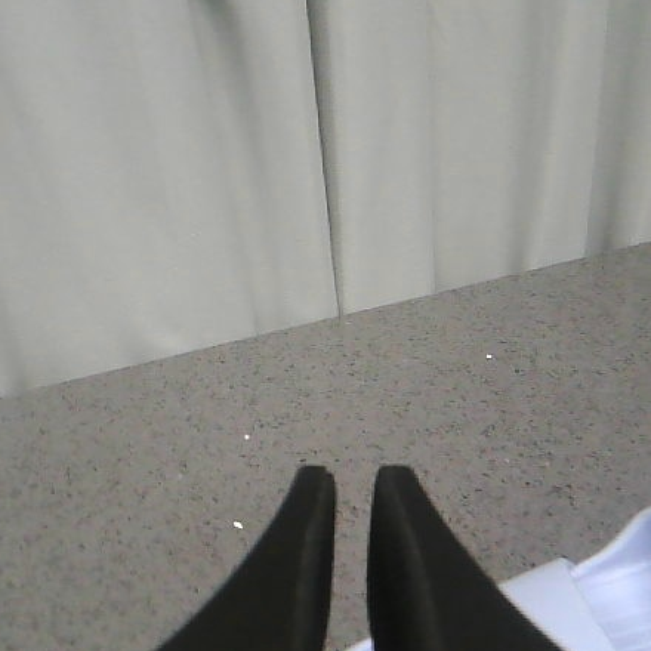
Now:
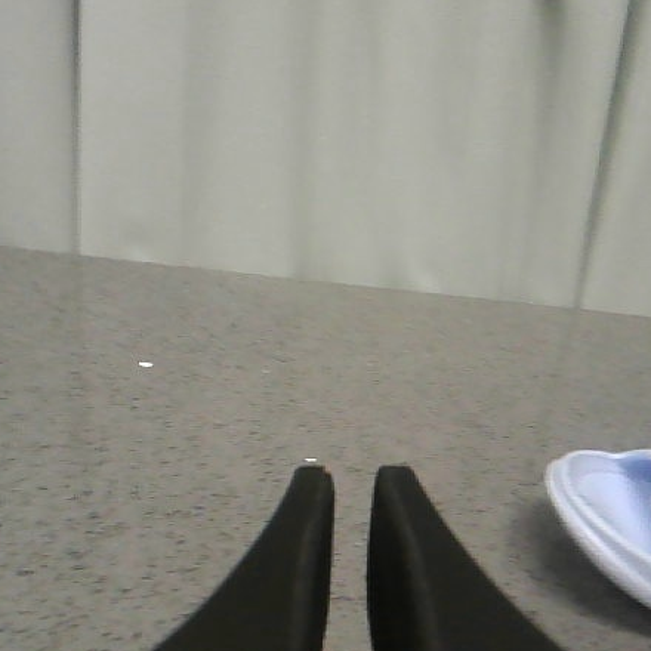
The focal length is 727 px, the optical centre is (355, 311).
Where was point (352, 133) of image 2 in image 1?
[18, 214]
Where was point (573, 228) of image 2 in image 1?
[314, 240]
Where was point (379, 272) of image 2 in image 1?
[114, 349]
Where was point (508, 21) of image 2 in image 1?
[165, 38]
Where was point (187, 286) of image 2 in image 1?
out of view
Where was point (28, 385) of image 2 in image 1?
out of view
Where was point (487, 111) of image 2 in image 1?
[177, 146]
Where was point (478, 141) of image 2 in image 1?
[178, 181]
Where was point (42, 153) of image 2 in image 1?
out of view
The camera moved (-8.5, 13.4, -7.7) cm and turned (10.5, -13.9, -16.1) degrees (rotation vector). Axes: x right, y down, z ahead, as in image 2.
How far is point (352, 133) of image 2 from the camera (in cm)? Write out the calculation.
Match in image 1: (18, 214)
Lens distortion: small
Without the rotation = (18, 214) rotated by (-10.5, 13.9, 16.1) degrees = (234, 291)
Disparity in y = 291 - 133 = 158 px
Pixels from centre = 291 - 311 = -20 px
Depth = (focal length * move down - pixels from centre * move ahead) / disparity = (727 * 13.4 - (-20) * (-7.7)) / 158 = (9741.8 - 154) / 158 = 9587.8 / 158 = 60.7 cm
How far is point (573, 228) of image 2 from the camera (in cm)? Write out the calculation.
Match in image 1: (314, 240)
Lens distortion: small
Without the rotation = (314, 240) rotated by (-10.5, 13.9, 16.1) degrees = (493, 389)
Disparity in y = 389 - 228 = 161 px
Pixels from centre = 389 - 311 = 78 px
Depth = (focal length * move down - pixels from centre * move ahead) / disparity = (727 * 13.4 - 78 * (-7.7)) / 161 = (9741.8 - (-600.6)) / 161 = 10342.4 / 161 = 64.2 cm
